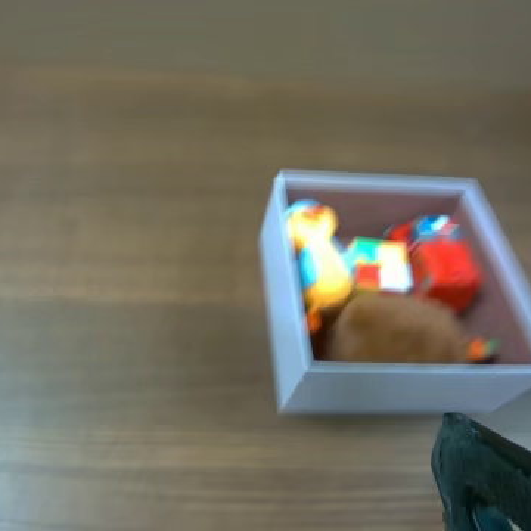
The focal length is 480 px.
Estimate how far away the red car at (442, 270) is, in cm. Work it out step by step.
True size ~ 9.2 cm
Endpoints: (416, 220), (463, 310)
Size in the image = sqrt((463 - 416)**2 + (310 - 220)**2) = 102 px
Depth = focal length * true size / size in the image = 480 * 9.2 / 102 = 43.3 cm
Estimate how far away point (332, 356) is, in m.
0.386
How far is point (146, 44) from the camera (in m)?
0.644
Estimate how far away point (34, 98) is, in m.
0.616
